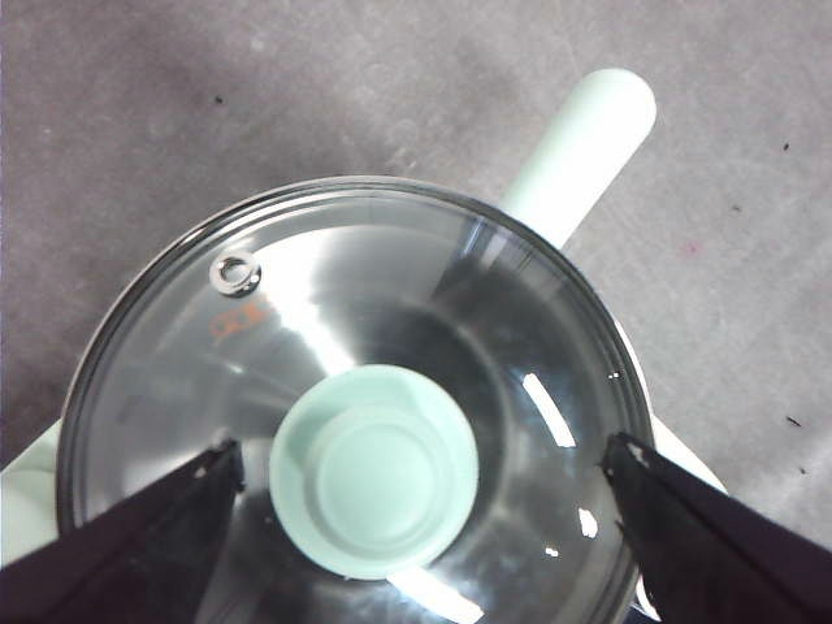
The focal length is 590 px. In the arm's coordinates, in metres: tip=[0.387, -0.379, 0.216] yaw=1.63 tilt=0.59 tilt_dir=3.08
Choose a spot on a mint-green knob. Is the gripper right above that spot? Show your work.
Mint-green knob: at (375, 472)
Where the gripper would land: (430, 454)
Gap right in the image: about -0.011 m
Gap up in the image: about -0.003 m
Image right, in the arm's axes = (cos(yaw), sin(yaw)) = (cos(1.63), sin(1.63)) = (-0.059, 0.998)
Image up, in the arm's axes = (-sin(yaw), cos(yaw)) = (-0.998, -0.059)
Move = gap right * image right + gap up * image up = -0.011 * (-0.059, 0.998) + (-0.003) * (-0.998, -0.059) = (0.004, -0.011) m
Target = tip + move = (0.387, -0.379) + (0.004, -0.011) = (0.391, -0.390) m
Distance to move = sqrt(0.004^2 + (-0.011)^2) = 0.012 m
Lined up (within 0.02 m)? 0.012 < 0.02, so yes
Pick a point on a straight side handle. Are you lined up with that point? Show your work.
Straight side handle: at (579, 156)
Where the gripper would land: (430, 454)
Gap right in the image: about 0.056 m
Gap up in the image: about 0.099 m
Image right, in the arm's axes = (cos(yaw), sin(yaw)) = (cos(1.63), sin(1.63)) = (-0.059, 0.998)
Image up, in the arm's axes = (-sin(yaw), cos(yaw)) = (-0.998, -0.059)
Move = gap right * image right + gap up * image up = 0.056 * (-0.059, 0.998) + 0.099 * (-0.998, -0.059) = (-0.102, 0.050) m
Target = tip + move = (0.387, -0.379) + (-0.102, 0.050) = (0.285, -0.329) m
Distance to move = sqrt((-0.102)^2 + 0.050^2) = 0.114 m
Lined up (within 0.02 m)? 0.114 >= 0.02, so no
